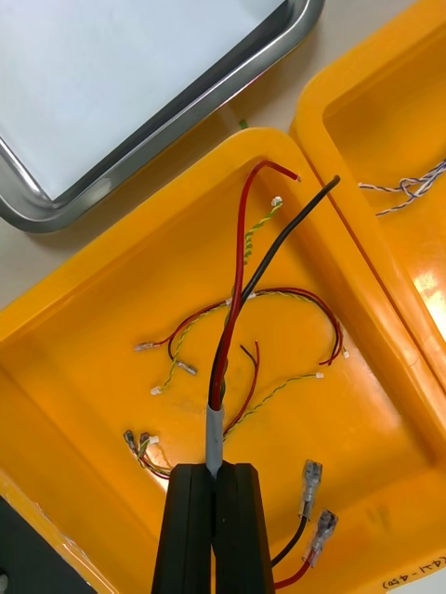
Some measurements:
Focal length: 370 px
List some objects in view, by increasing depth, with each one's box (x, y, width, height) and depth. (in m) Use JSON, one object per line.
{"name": "white paper sheet", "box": [0, 0, 282, 199], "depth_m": 0.250}
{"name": "yellow plastic tray", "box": [292, 0, 154, 388], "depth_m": 0.251}
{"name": "purple and white wire", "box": [359, 159, 87, 57], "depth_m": 0.255}
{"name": "metal tray", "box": [0, 0, 324, 233], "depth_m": 0.259}
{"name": "yellow plastic tray", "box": [0, 129, 446, 465], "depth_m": 0.312}

